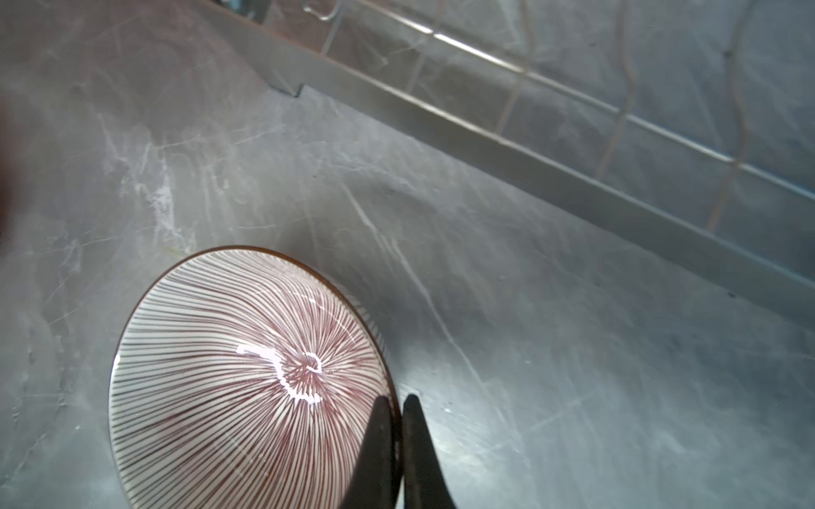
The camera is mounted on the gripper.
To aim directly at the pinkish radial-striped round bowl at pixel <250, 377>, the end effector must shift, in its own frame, down.
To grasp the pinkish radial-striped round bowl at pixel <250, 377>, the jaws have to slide left.
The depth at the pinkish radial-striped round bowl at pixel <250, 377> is 140 millimeters.
